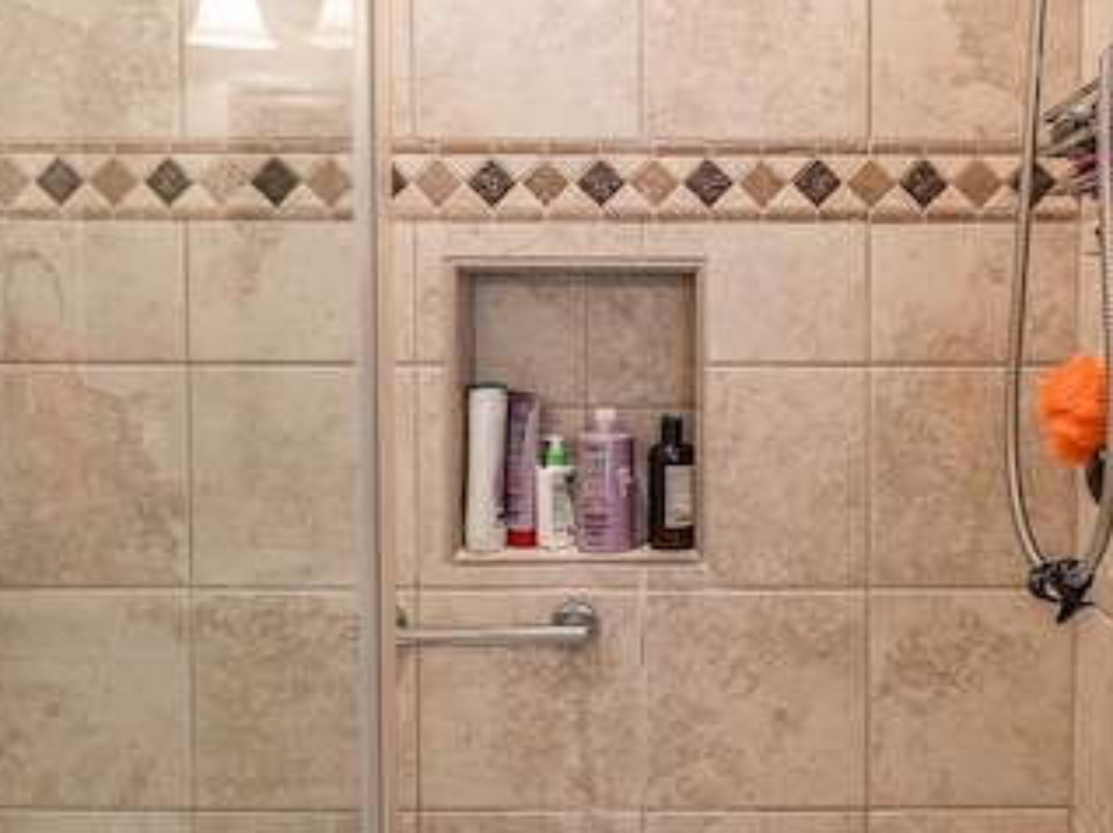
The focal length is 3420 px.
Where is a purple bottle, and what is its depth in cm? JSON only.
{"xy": [607, 488], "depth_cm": 419.7}
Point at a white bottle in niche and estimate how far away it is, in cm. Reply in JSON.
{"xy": [484, 470], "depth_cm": 420.5}
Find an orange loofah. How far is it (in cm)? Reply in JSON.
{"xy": [1093, 411], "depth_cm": 349.2}
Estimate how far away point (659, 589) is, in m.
4.209
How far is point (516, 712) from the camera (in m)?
4.232
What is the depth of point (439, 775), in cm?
425.0
